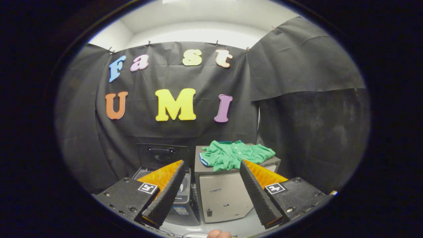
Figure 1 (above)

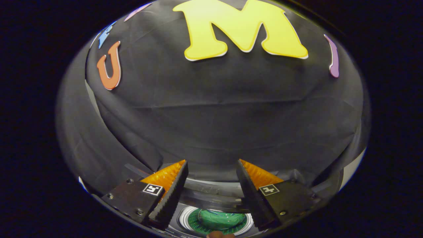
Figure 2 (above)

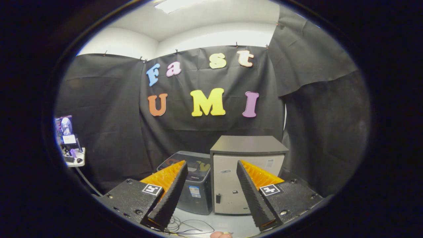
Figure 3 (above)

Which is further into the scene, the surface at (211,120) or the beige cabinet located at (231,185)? the surface at (211,120)
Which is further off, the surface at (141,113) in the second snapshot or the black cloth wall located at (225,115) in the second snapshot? the surface at (141,113) in the second snapshot
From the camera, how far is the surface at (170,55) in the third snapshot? around 1.162 m
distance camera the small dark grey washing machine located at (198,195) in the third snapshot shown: around 0.507 m
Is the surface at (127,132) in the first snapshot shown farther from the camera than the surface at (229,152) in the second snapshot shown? yes
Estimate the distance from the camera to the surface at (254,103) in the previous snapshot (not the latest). around 0.332 m
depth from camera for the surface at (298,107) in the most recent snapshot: around 0.684 m
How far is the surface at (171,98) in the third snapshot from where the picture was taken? around 1.177 m
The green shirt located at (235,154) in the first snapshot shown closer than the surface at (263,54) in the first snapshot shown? yes
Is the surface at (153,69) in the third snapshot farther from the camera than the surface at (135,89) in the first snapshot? yes
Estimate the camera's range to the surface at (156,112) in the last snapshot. around 1.217 m
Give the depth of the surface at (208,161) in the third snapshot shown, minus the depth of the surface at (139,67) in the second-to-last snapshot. 0.456 m
